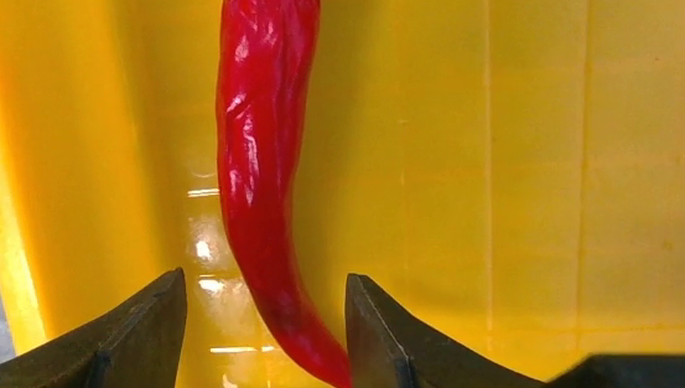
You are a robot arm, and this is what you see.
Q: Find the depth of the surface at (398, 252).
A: ~174 millimetres
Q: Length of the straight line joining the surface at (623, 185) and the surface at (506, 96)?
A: ~44 millimetres
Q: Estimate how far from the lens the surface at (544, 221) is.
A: ~170 millimetres
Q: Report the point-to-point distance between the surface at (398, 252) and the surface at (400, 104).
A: ~46 millimetres
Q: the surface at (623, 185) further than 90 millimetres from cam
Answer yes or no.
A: yes
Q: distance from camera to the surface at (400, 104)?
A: ~163 millimetres
